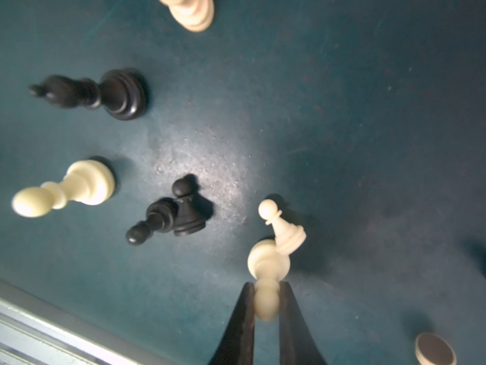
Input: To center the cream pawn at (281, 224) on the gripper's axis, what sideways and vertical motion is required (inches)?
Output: 0.4 in right, 1.1 in up.
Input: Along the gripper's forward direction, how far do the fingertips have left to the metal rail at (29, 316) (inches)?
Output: 0.9 in.
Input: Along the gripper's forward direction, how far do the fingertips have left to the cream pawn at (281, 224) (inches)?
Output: 0.6 in.
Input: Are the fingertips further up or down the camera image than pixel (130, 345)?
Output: Up.
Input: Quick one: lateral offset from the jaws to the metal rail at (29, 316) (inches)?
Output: 6.3 in left.
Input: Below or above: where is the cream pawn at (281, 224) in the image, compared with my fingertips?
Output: Above.
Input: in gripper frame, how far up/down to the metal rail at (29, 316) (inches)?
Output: 2.1 in down.
